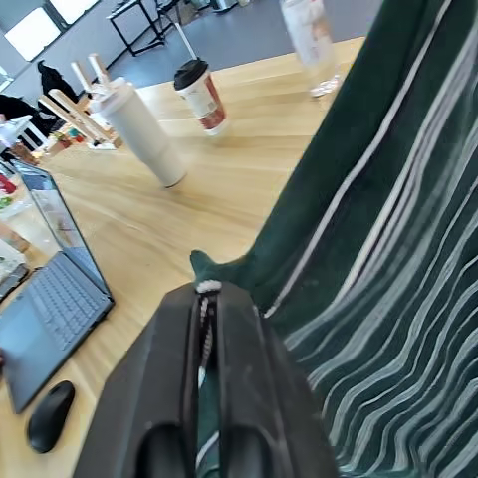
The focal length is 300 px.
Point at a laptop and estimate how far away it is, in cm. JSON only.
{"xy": [51, 299], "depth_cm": 64.0}
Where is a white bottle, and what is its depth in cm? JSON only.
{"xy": [142, 130], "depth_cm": 57.3}
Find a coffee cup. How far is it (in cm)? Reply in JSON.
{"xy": [199, 94], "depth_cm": 60.9}
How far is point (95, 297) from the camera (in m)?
0.565
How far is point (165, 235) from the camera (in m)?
0.573
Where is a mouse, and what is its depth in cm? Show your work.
Pixel: (49, 415)
Edge pixels: (35, 408), (65, 423)
Apparent span = √((65 - 35)² + (423 - 408)²) = 34 px
True span ≈ 5.1 cm
Distance from the camera = focal length × true span / apparent span = 300 × 5.1 / 34 = 45.0 cm
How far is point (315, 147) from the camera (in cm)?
9.6
